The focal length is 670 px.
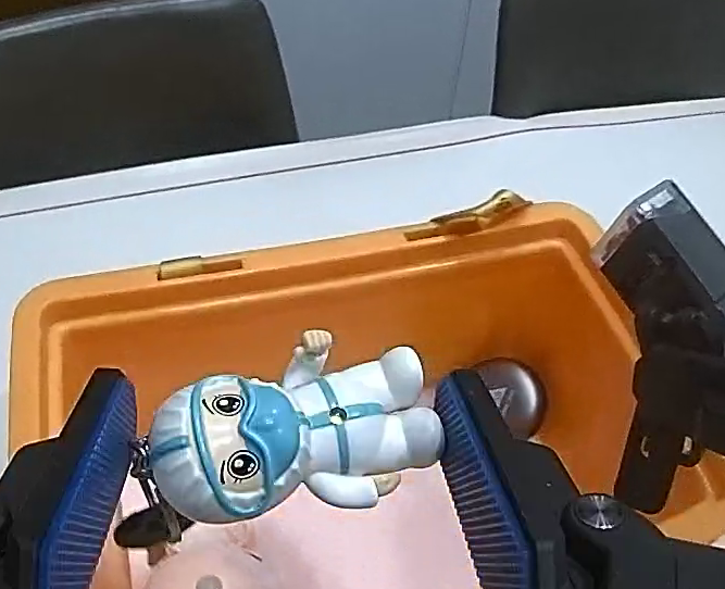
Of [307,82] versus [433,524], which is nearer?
[433,524]

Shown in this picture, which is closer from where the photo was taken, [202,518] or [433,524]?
[202,518]

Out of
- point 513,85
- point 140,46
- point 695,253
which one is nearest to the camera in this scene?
point 695,253

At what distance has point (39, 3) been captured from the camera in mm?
858

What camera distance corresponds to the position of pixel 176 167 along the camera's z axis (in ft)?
1.860

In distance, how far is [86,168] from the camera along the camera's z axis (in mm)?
581

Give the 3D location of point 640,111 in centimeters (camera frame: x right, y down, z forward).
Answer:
(32.6, -20.1, 70.5)

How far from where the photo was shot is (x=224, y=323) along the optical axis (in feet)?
1.043

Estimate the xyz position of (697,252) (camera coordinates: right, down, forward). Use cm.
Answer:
(8.2, -0.8, 14.9)

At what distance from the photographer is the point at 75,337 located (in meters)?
0.293

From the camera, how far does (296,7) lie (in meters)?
0.897

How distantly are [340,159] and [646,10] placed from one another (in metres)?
0.410

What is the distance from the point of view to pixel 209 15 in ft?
1.854

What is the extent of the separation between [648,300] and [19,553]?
0.148 meters

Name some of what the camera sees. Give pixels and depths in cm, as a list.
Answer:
- dark rounded stone (516, 396): 38.7 cm
- open orange bin (523, 239): 34.9 cm

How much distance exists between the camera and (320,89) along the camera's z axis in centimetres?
101.8

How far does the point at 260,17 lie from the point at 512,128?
10.73 inches

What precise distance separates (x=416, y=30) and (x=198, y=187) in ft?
2.000
